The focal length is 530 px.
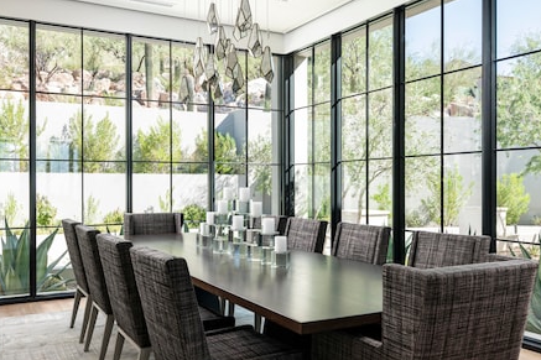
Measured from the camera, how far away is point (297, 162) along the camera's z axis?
6.32 meters

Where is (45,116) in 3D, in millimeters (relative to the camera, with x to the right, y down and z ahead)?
(-2218, -621, 5192)

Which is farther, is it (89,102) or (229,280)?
(89,102)

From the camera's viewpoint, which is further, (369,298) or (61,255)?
(61,255)

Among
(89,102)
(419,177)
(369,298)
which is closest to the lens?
(369,298)

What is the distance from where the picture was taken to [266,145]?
254 inches

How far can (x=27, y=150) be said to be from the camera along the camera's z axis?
5106 mm

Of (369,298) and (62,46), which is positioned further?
(62,46)

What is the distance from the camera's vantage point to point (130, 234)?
4.45 metres

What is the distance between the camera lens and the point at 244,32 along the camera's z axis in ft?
10.4

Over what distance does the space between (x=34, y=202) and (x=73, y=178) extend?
43 centimetres

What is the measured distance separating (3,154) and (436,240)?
13.3 feet

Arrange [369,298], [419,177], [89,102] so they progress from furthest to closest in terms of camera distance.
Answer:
[89,102] → [419,177] → [369,298]

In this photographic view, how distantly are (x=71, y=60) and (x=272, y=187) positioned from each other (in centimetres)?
269

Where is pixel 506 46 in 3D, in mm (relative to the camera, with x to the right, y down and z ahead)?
(1708, -966, 3864)

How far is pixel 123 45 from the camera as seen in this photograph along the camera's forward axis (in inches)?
219

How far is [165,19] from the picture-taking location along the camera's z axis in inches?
226

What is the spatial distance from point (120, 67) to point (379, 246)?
141 inches

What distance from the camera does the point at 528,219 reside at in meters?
3.72

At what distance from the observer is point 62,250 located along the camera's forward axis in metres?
5.26

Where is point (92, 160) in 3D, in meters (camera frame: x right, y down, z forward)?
(-1.82, -0.20, 5.40)

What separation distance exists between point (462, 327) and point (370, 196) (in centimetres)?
345

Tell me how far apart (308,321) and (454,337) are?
0.47 meters
